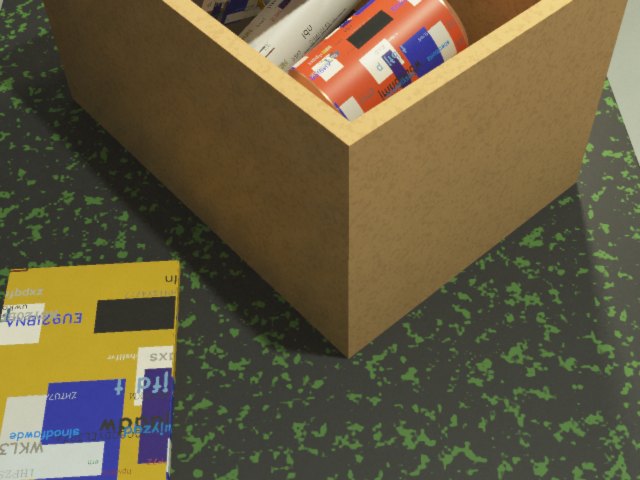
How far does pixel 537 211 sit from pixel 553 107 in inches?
4.87

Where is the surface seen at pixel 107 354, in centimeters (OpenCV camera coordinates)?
(-15.4, 8.3, 67.8)

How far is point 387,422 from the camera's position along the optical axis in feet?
2.131

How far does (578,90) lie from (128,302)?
36.8 cm

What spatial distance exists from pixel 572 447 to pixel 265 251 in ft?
0.844

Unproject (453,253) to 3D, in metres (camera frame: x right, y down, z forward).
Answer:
(0.100, 0.010, 0.699)

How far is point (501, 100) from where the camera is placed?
0.604m

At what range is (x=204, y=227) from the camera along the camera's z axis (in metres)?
0.765

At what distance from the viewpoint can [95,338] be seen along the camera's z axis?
68.7 cm

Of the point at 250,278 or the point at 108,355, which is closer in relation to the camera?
the point at 108,355

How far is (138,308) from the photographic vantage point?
704mm

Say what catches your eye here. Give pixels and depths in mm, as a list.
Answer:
- can (380,53): 609 mm

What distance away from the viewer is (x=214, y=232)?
2.496ft

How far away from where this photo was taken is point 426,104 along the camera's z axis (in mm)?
542

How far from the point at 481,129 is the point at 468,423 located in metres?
0.203

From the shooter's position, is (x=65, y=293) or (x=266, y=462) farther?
(x=65, y=293)

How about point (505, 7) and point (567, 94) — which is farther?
point (505, 7)

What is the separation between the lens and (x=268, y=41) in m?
0.730
